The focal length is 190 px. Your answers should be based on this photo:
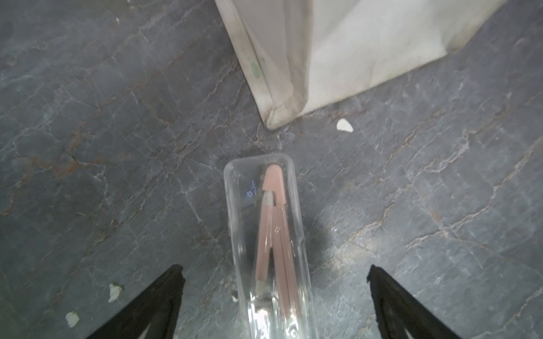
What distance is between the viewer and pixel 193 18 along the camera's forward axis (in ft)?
0.451

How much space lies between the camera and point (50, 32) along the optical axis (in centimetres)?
13.4

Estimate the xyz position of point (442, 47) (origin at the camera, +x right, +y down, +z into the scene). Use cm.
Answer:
(12.1, -8.2, 13.8)

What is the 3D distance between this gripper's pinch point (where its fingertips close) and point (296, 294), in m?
0.043

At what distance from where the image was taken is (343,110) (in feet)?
0.452

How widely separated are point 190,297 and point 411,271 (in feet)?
0.497

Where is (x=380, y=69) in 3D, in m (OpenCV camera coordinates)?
(0.072, -0.063, 0.131)

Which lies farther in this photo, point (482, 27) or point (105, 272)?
point (482, 27)

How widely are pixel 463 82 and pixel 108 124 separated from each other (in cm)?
26.0

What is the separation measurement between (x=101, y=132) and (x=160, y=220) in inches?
2.76

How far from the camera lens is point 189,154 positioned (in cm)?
13.1

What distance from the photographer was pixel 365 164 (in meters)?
0.136

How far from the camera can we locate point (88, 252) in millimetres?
125

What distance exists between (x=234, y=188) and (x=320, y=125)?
0.073m

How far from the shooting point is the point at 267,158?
0.403 feet

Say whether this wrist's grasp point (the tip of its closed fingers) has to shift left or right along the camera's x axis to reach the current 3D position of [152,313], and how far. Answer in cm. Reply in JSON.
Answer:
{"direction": "left", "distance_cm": 5.0}

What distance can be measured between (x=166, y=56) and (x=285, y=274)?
0.164 metres

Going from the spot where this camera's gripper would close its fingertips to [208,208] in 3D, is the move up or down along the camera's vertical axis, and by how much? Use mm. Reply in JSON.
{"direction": "up", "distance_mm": 24}

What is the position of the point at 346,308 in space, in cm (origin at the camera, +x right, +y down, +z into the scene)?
(4.8, 9.0, 12.8)

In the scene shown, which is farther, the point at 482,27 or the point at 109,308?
the point at 482,27

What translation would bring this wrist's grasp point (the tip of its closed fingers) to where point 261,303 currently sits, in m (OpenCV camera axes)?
(-0.010, 0.034, 0.030)

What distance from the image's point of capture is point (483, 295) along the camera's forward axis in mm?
133

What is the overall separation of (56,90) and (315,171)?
0.187 m

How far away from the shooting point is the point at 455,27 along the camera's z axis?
12.4cm

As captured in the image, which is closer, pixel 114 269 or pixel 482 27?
pixel 114 269
